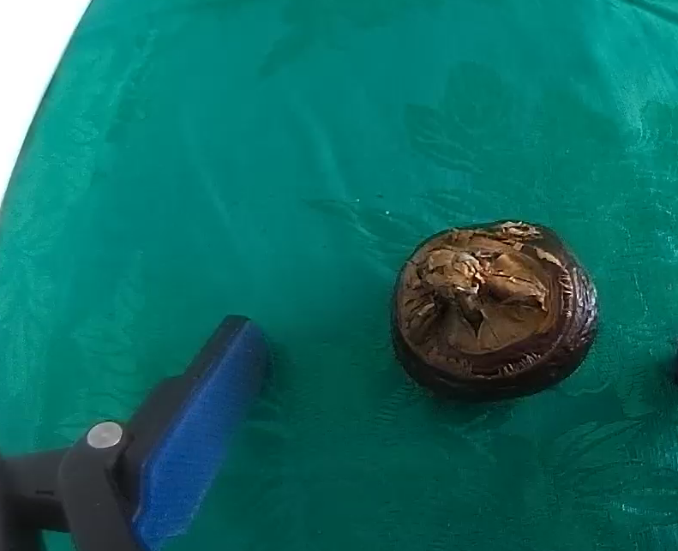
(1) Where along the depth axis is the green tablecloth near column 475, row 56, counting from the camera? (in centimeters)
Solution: Roughly 15.6 cm.
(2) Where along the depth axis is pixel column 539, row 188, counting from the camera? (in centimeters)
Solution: Roughly 12.9 cm.
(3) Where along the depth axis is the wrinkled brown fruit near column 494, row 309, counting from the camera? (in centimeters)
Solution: Roughly 9.2 cm.
